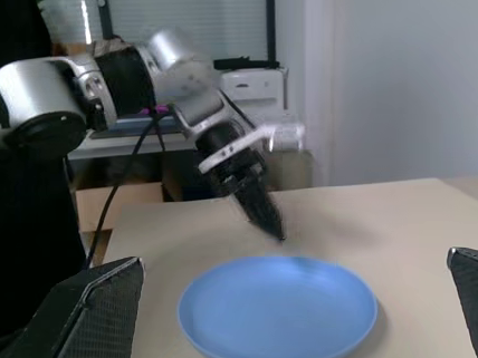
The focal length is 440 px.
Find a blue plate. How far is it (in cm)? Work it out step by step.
Position in the image: (260, 316)
Endpoints: (179, 316), (375, 316)
Span in the image = 375 - 179 = 196 px
Actual span ≈ 16.7 cm
Distance from the camera = focal length · actual span / span in the image = 440 · 16.7 / 196 = 37.5 cm
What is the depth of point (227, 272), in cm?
46.3
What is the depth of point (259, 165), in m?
0.451
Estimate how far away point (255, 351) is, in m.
0.352
